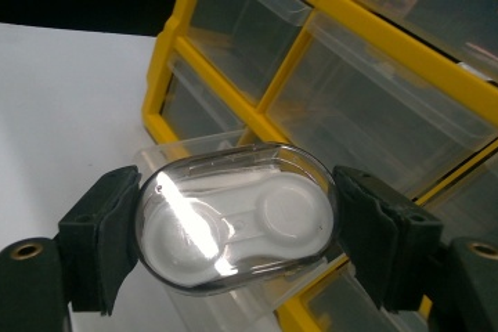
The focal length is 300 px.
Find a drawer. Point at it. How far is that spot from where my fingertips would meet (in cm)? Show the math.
Where the fingertips would meet: pixel (233, 183), depth ~ 11.2 cm
Drawer: pixel (356, 109), depth ~ 18.5 cm
Forward = object depth - fingertip depth = 18.5 - 11.2 = 7.3 cm
Right of the fingertips ~ 8.2 cm
Down from the fingertips ~ -4.1 cm
Straight-line distance = sqrt(forward**2 + right**2 + down**2) = sqrt(7.3**2 + 8.2**2 + (-4.1)**2) = 11.7 cm
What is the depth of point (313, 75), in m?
0.202
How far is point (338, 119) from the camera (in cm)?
19.5
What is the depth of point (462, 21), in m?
0.144
